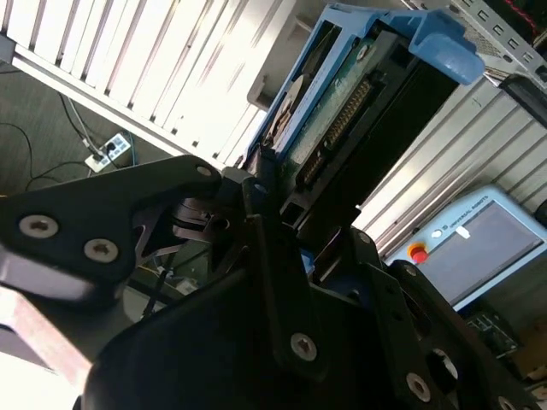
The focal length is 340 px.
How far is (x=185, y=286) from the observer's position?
1.885 m

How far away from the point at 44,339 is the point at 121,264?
0.019m

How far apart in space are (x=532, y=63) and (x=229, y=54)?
37.9 centimetres

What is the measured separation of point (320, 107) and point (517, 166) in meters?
0.605

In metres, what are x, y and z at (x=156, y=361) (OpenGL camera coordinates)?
(-0.019, -0.027, -0.057)

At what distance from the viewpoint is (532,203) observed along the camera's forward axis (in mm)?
626

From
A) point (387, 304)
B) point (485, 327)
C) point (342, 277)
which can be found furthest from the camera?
point (485, 327)

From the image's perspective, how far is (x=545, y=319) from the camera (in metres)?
1.966

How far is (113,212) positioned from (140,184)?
0.014m

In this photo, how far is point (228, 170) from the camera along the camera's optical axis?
0.124 metres

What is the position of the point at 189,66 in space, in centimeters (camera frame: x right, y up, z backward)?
(-12.7, 21.2, -52.1)

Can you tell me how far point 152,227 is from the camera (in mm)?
98

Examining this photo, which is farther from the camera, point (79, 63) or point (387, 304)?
point (79, 63)

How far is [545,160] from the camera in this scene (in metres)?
0.580

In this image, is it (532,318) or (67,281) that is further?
(532,318)

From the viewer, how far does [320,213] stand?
0.126 m

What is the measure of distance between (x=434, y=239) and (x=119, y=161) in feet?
4.455

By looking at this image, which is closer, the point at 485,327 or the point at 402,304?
the point at 402,304

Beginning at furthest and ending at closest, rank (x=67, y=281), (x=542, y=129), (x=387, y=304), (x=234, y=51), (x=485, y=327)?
(x=485, y=327), (x=542, y=129), (x=234, y=51), (x=387, y=304), (x=67, y=281)

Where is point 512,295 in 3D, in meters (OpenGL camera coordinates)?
(1.353, -0.521, -1.886)

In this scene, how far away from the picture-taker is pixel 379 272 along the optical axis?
0.335 feet

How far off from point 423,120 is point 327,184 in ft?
0.123

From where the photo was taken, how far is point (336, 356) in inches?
2.93
